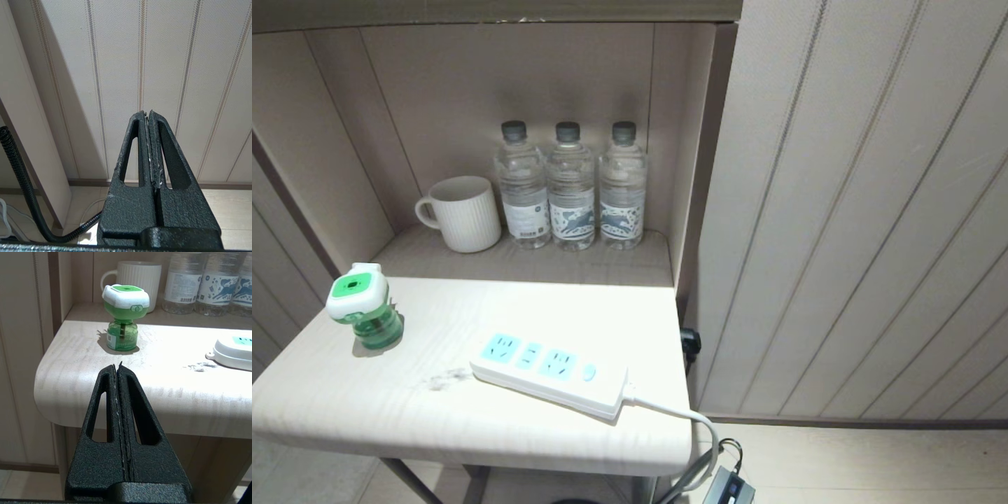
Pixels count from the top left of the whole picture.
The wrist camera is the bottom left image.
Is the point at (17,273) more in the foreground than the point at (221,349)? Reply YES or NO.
NO
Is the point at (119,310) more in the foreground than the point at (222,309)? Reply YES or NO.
YES
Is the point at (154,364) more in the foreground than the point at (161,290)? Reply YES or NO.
YES
